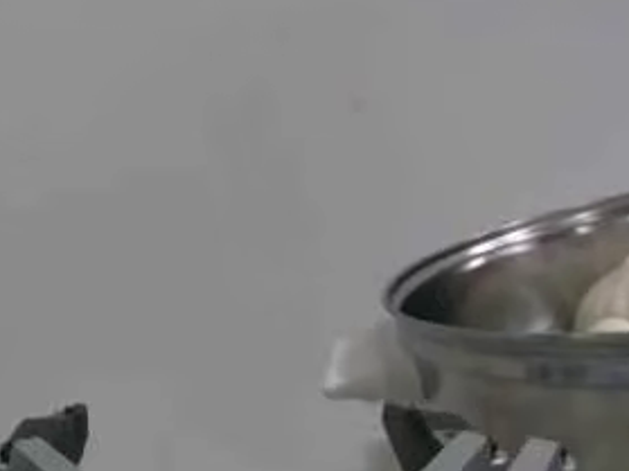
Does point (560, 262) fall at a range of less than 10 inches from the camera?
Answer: No
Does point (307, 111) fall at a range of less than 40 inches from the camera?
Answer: Yes
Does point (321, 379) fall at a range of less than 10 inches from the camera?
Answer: No
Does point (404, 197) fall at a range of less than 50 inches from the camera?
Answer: Yes
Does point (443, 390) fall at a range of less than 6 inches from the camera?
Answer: No
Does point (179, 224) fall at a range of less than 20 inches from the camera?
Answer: No
